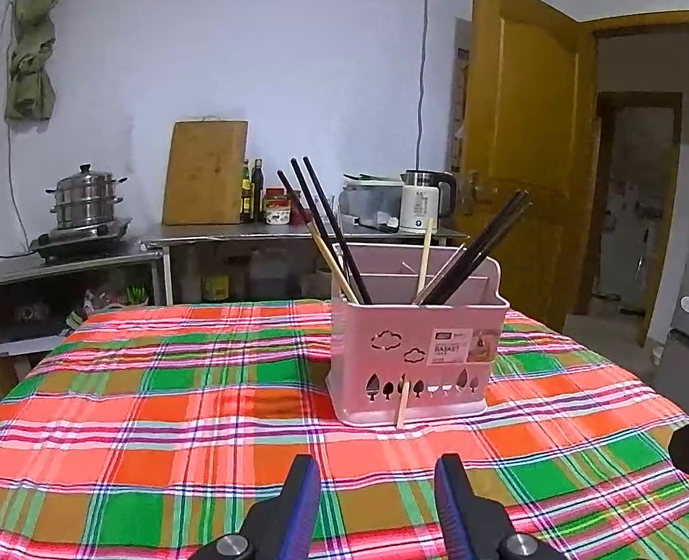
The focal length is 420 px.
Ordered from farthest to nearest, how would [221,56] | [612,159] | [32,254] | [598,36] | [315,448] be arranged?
[612,159] > [598,36] > [221,56] > [32,254] > [315,448]

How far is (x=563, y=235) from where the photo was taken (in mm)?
1938

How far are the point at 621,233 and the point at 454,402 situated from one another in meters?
3.897

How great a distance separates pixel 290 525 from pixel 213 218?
167.7 centimetres

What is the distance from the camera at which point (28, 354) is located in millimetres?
1171

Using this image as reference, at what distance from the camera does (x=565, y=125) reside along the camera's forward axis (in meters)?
1.766

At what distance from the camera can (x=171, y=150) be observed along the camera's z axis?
1.579 metres

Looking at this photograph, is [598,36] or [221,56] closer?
[221,56]

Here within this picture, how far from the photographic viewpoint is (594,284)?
3.292 m

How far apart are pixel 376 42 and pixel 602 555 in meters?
2.040

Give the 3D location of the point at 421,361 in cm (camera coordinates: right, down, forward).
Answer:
(6.5, 6.9, 34.2)

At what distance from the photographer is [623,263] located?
3.369 metres

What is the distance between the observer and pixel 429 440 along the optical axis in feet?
1.044

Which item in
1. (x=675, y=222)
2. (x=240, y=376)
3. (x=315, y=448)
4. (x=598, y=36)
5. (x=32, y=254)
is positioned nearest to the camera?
(x=315, y=448)

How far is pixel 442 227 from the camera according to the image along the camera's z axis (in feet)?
5.527

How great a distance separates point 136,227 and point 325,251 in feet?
5.192

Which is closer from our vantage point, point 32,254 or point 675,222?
point 32,254

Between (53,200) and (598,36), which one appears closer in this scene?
(53,200)

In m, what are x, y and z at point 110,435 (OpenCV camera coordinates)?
(-0.203, 0.121, 0.294)

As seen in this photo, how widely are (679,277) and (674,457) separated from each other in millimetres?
3128

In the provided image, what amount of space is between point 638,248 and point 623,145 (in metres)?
1.075

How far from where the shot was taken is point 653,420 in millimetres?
326

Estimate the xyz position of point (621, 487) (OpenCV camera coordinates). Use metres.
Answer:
(0.221, 0.156, 0.245)
